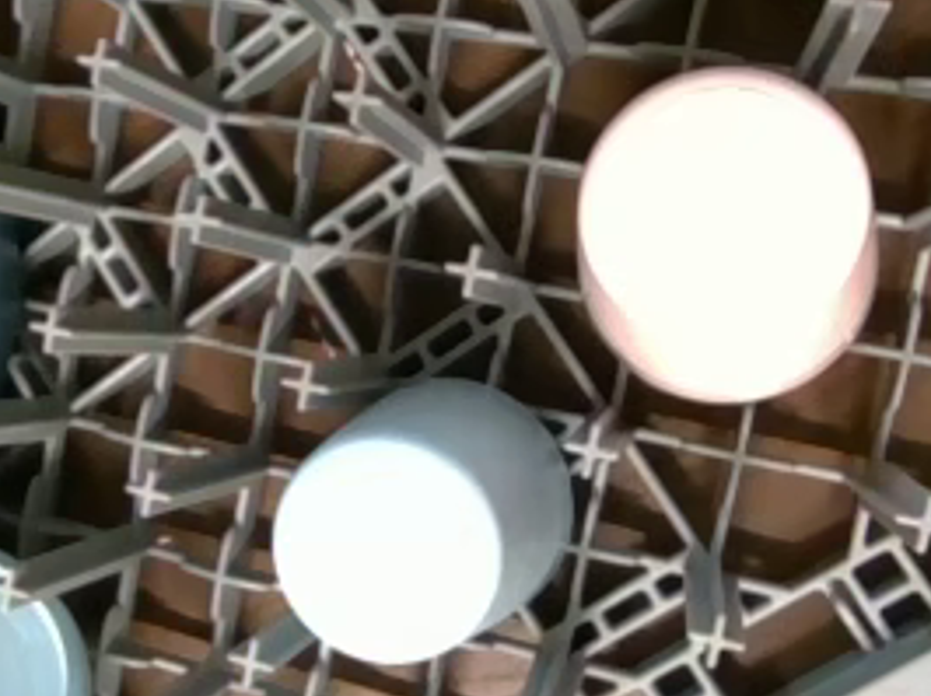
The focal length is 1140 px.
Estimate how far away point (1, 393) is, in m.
0.380
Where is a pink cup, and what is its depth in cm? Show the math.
Pixel: (722, 183)
Edge pixels: (579, 236), (873, 236)
Apparent span = 873 − 579 = 294 px
Physical span ≈ 5.8 cm
Depth = focal length × physical span / apparent span = 1140 × 5.8 / 294 = 22.5 cm
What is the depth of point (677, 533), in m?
0.347
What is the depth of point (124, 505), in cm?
40.5
